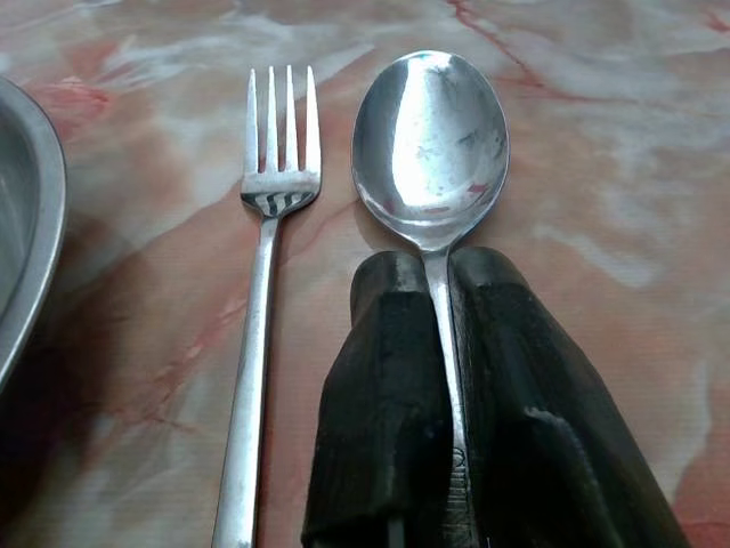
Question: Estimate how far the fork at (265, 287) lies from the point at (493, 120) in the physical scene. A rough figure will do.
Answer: about 78 mm

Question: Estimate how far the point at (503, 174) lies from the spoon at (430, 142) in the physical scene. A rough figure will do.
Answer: about 22 mm

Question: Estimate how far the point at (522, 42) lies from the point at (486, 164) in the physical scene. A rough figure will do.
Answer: about 96 mm

